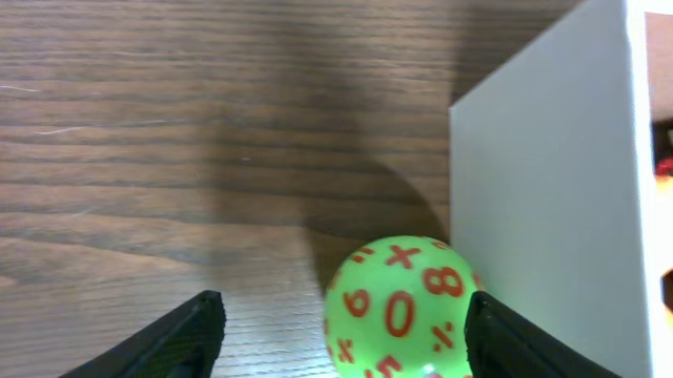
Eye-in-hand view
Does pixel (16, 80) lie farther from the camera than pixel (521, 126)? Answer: Yes.
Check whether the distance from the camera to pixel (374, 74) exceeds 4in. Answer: Yes.
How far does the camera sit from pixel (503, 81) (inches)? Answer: 5.6in.
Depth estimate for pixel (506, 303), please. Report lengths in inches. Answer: 5.3in.
